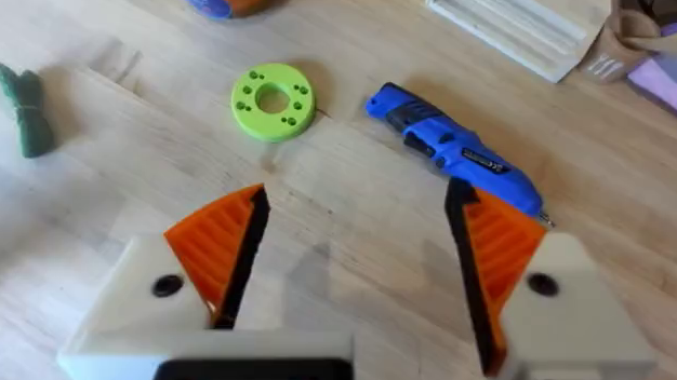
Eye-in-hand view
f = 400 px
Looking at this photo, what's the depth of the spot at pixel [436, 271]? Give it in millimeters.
Depth: 407 millimeters.
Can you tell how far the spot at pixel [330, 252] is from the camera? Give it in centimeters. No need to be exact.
Close to 41 centimeters.
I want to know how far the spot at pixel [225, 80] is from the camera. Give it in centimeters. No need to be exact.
Roughly 47 centimeters.
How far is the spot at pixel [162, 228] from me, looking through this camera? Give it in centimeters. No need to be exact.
42 centimeters or so.
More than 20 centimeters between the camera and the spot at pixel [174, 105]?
Yes
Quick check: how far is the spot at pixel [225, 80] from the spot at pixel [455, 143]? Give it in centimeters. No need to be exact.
Somewhere around 27 centimeters.
